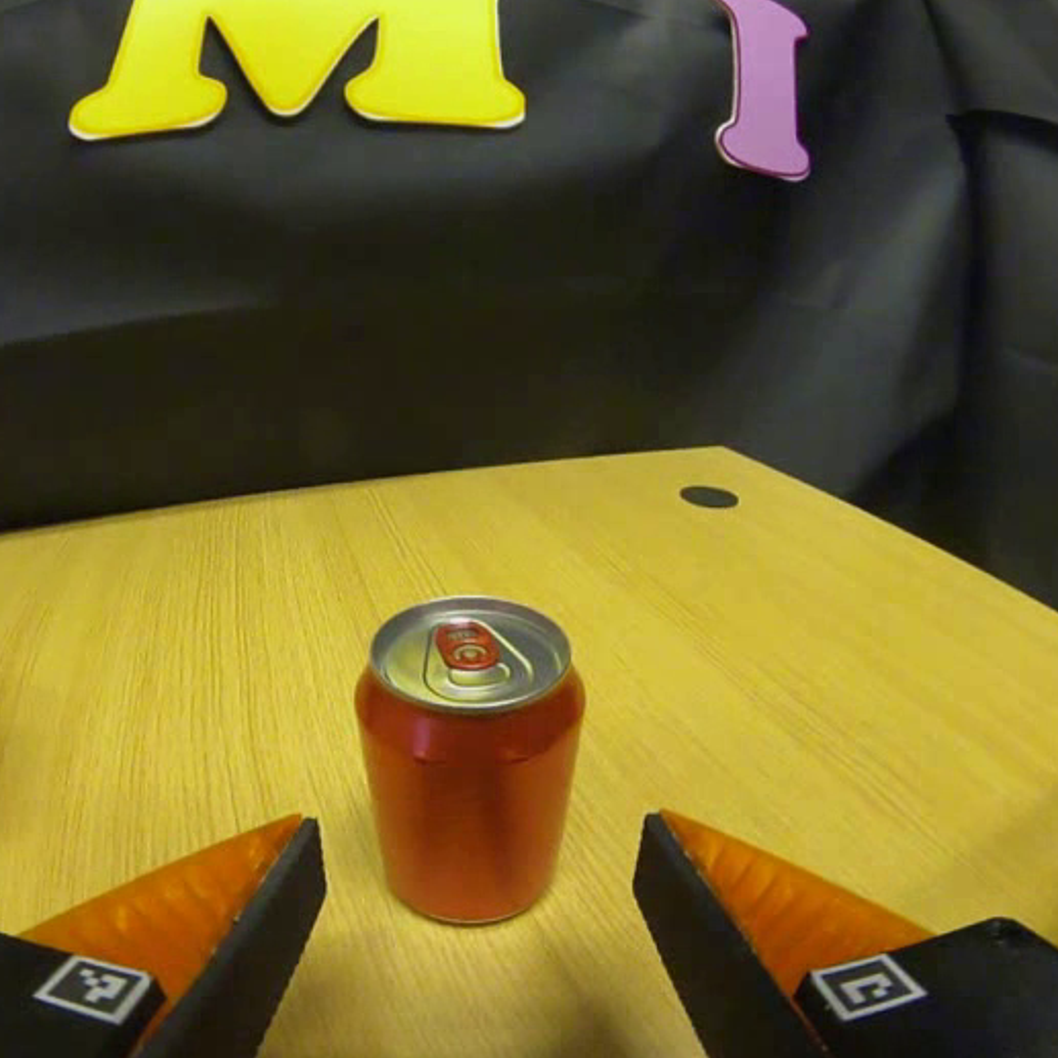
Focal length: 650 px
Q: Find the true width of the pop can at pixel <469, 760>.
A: Around 5 cm.
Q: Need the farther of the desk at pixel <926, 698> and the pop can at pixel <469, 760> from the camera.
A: The desk.
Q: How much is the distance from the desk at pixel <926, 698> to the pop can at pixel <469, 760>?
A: Around 29 cm.
